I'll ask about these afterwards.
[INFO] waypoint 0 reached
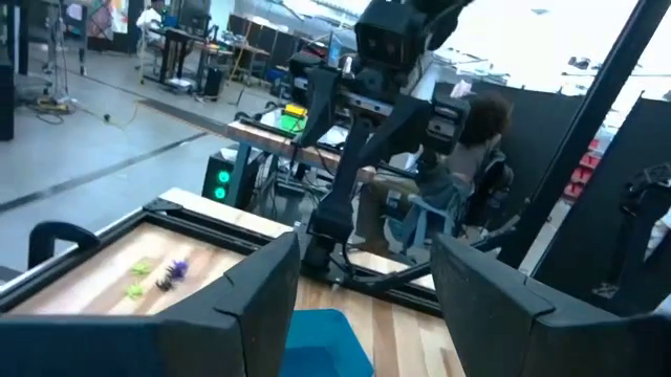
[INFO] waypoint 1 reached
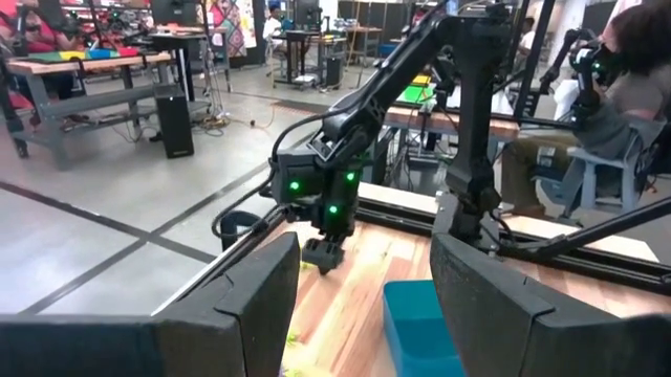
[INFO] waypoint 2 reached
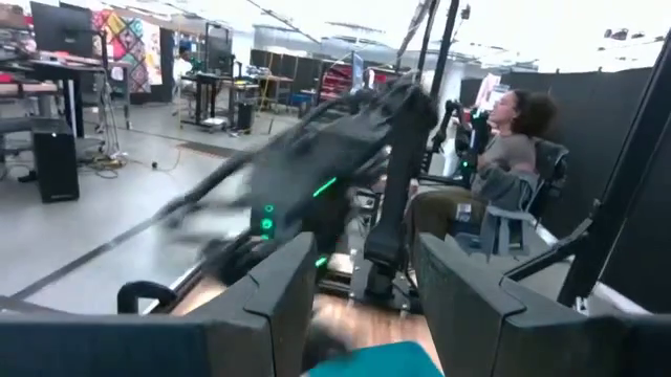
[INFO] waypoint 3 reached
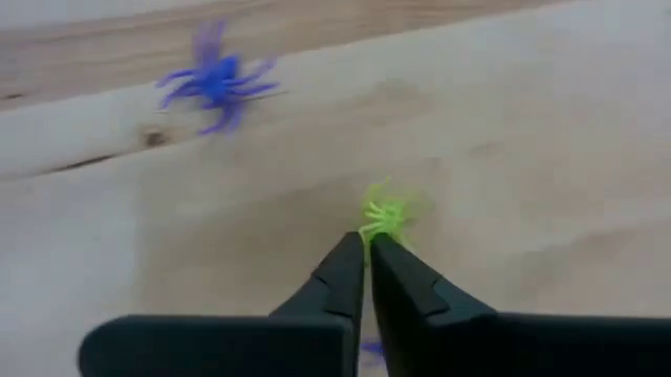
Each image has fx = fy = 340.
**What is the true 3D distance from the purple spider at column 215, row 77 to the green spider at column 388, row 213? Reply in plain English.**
From the purple spider at column 215, row 77 to the green spider at column 388, row 213 it is 0.07m.

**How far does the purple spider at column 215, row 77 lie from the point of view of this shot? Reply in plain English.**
The camera is separated from the purple spider at column 215, row 77 by 0.10m.

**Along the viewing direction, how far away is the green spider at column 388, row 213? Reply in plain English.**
From the viewpoint of this photo, the green spider at column 388, row 213 is 0.12m away.

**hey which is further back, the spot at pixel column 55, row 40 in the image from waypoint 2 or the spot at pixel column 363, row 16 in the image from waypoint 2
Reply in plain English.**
Measured from the camera, the farther of the spot at pixel column 55, row 40 in the image from waypoint 2 and the spot at pixel column 363, row 16 in the image from waypoint 2 is the spot at pixel column 363, row 16 in the image from waypoint 2.

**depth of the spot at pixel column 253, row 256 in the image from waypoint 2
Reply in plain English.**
The spot at pixel column 253, row 256 in the image from waypoint 2 is at a depth of 0.27m.

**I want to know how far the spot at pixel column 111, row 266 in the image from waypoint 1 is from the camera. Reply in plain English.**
The estimated depth of the spot at pixel column 111, row 266 in the image from waypoint 1 from the camera is 1.87m.

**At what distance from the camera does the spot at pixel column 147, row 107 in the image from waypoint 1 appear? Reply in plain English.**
Relative to the camera, the spot at pixel column 147, row 107 in the image from waypoint 1 sits at a depth of 3.83m.

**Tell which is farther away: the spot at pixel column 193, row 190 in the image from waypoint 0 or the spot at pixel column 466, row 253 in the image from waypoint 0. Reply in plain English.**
Seen from the camera, of the spot at pixel column 193, row 190 in the image from waypoint 0 and the spot at pixel column 466, row 253 in the image from waypoint 0 the further one is the spot at pixel column 193, row 190 in the image from waypoint 0.

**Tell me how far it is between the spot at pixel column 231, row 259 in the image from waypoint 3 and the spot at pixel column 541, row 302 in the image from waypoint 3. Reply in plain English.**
In the real scene, the spot at pixel column 231, row 259 in the image from waypoint 3 and the spot at pixel column 541, row 302 in the image from waypoint 3 are separated by 0.11m, point to point.

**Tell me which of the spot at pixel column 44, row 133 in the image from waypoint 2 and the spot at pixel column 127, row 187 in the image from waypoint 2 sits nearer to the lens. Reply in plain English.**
Between the spot at pixel column 44, row 133 in the image from waypoint 2 and the spot at pixel column 127, row 187 in the image from waypoint 2, the one that comes first in depth is the spot at pixel column 44, row 133 in the image from waypoint 2.

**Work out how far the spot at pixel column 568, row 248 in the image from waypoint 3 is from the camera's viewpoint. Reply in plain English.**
From the lens, the spot at pixel column 568, row 248 in the image from waypoint 3 is about 0.13m away.

